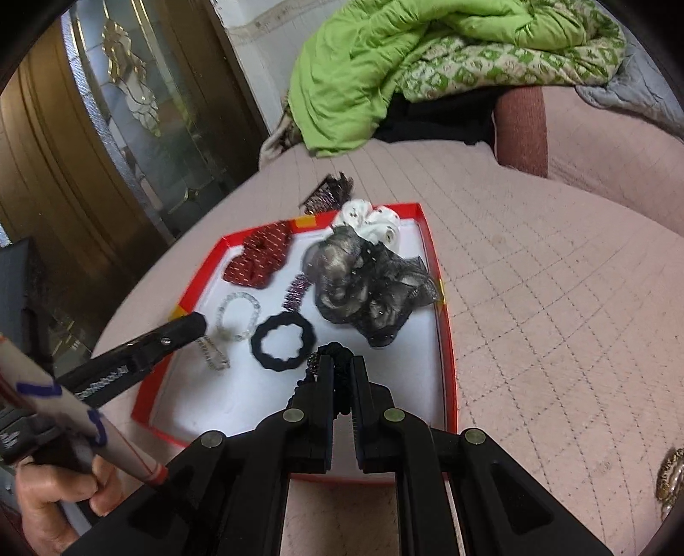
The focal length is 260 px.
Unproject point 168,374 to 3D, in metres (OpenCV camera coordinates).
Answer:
(-0.176, 0.082, 0.224)

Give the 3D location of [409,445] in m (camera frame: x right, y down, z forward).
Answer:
(0.020, 0.041, 0.061)

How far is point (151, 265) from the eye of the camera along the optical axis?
71.1cm

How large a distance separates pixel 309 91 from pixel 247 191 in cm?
27.0

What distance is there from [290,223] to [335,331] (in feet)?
0.517

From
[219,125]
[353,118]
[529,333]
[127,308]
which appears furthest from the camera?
[219,125]

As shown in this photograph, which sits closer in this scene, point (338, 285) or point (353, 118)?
point (338, 285)

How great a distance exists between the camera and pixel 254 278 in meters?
0.251

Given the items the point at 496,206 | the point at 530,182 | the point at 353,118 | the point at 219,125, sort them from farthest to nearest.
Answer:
the point at 219,125 > the point at 353,118 > the point at 530,182 > the point at 496,206

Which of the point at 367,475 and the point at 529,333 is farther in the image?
the point at 529,333

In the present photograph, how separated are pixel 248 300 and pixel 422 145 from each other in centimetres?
42.1

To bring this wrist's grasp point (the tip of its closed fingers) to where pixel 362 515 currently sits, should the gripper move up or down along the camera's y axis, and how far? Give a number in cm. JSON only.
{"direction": "down", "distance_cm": 9.9}

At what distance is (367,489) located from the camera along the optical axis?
130mm

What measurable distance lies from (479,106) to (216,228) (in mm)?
564

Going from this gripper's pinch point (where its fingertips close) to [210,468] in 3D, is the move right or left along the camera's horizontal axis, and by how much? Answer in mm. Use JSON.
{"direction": "left", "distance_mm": 34}

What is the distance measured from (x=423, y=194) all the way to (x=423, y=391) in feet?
0.898

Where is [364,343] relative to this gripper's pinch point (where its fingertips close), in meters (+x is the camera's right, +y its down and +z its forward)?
(0.019, 0.000, 0.068)

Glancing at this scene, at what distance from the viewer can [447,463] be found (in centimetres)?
6.1

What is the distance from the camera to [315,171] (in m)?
0.465

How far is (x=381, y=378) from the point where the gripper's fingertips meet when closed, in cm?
5.7

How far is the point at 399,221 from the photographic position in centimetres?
25.9

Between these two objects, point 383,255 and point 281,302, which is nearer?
point 383,255

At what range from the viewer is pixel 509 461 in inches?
1.95

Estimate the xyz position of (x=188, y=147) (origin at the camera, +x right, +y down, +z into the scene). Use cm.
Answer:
(-51.5, -51.2, 69.5)

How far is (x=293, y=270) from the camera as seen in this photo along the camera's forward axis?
0.901ft

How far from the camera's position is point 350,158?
0.460 metres

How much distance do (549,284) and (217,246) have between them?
39.2cm
